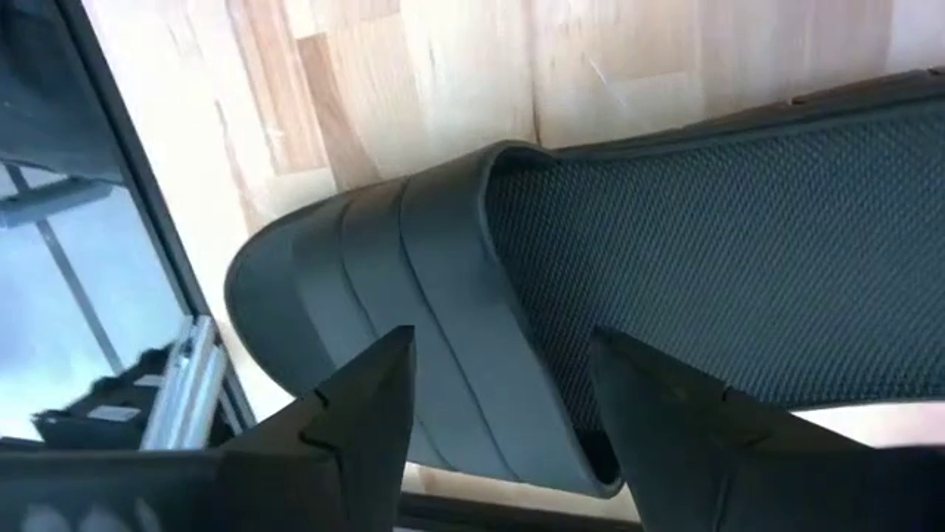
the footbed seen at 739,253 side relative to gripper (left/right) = right
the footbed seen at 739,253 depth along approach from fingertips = 2.1 centimeters
